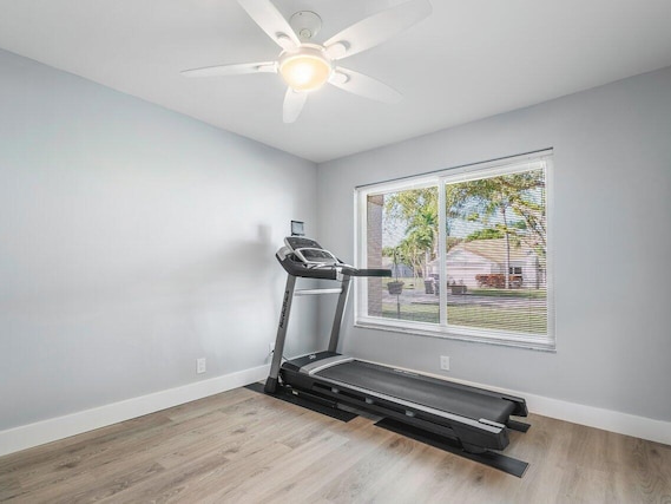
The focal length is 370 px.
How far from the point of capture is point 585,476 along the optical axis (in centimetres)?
210

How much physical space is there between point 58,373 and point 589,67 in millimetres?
4091

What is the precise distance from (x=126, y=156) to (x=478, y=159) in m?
2.96

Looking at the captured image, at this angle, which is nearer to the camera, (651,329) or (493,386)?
(651,329)

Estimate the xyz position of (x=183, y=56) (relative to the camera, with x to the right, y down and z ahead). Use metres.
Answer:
(-0.97, -1.25, 2.33)

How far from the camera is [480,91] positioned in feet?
9.32

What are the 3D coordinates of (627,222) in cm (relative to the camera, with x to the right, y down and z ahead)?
(203, -20, 266)

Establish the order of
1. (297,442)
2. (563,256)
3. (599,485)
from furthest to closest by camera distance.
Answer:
(563,256), (297,442), (599,485)

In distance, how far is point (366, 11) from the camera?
6.40 ft

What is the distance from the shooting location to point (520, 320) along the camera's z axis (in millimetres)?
3193

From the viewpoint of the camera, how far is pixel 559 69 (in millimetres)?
2560

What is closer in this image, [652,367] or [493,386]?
[652,367]

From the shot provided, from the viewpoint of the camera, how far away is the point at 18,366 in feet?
7.36

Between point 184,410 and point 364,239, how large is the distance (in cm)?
252

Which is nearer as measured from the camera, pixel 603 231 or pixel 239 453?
pixel 239 453

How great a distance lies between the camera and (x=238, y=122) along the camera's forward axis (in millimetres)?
3355

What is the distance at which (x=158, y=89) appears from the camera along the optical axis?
275 centimetres

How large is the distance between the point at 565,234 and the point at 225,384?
3149mm

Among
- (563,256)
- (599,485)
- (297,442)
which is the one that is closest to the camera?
(599,485)

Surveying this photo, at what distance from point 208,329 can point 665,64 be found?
12.9 feet

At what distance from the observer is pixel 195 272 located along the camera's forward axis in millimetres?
3252

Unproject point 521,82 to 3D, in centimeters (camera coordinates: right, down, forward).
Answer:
(133, -122, 271)

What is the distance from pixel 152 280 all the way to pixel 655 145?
377cm
